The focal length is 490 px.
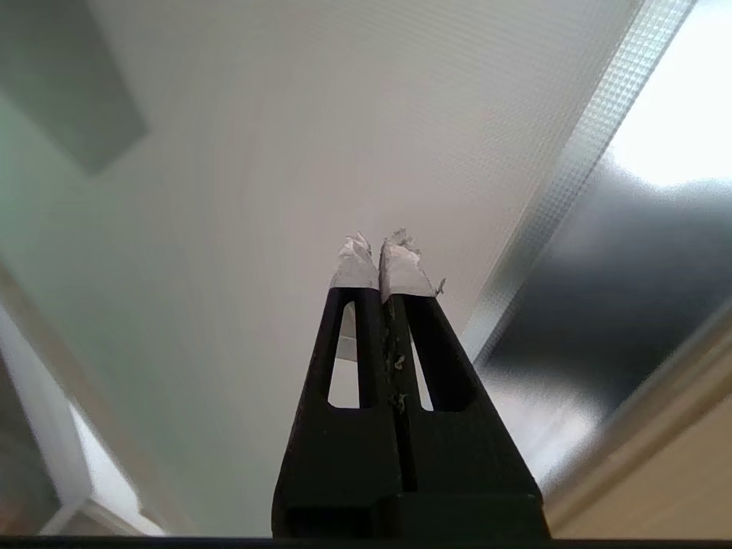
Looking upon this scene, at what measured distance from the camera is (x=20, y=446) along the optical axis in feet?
2.623

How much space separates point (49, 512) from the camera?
3.177 feet

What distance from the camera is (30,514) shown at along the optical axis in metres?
0.908

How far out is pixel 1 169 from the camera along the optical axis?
17.31 inches

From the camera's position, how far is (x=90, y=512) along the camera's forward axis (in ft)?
3.693

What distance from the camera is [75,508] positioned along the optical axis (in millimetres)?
1062

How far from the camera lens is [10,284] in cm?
53.6
